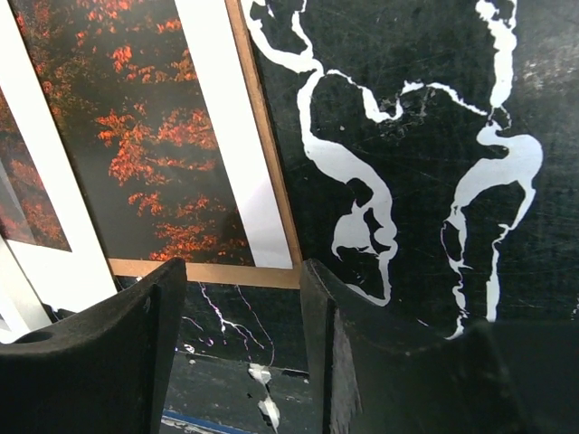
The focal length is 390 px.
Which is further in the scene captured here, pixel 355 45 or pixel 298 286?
pixel 298 286

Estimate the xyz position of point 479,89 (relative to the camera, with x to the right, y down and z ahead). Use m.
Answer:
(0.048, -0.032, 0.103)

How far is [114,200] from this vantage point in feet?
0.55

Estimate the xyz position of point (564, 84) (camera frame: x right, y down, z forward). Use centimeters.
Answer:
(6.4, -3.1, 9.7)

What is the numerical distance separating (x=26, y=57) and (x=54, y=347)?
13.4 cm

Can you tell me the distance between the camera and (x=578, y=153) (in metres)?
0.10

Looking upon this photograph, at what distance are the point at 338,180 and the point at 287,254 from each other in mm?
38

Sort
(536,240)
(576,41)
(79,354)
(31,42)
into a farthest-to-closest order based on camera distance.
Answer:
(31,42)
(536,240)
(576,41)
(79,354)

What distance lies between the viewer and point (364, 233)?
0.447 feet

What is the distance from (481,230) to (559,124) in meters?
0.04

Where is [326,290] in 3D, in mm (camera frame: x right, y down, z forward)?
(10, 20, 106)

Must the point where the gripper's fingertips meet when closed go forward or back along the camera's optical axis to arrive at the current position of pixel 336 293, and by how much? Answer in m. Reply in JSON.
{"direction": "back", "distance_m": 0.044}

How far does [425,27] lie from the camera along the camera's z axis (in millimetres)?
99

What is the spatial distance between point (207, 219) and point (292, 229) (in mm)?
36

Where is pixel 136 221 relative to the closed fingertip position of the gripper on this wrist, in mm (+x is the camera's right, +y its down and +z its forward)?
(-50, -17, 23)

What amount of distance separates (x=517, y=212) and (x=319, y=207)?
0.192 feet

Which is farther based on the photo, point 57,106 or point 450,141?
point 57,106

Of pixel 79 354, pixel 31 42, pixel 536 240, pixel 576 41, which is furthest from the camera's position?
pixel 31 42

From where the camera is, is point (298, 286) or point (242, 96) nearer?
point (242, 96)

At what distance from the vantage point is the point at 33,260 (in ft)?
0.72

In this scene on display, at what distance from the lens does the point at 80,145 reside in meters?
0.16

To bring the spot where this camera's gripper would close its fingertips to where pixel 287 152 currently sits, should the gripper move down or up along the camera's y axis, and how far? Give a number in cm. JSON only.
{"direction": "up", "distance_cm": 4.0}

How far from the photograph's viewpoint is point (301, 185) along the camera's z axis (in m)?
0.14

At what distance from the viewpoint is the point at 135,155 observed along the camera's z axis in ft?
0.49

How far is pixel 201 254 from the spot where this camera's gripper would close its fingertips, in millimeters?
27

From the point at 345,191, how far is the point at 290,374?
11.3 cm

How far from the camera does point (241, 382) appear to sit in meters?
0.22
